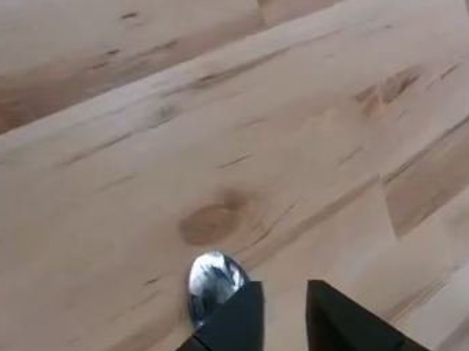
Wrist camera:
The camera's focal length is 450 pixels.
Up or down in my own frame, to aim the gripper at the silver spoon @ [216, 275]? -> Down.
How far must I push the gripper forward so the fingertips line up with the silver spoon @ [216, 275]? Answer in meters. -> 0.075 m.
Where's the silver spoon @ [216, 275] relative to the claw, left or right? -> Left.
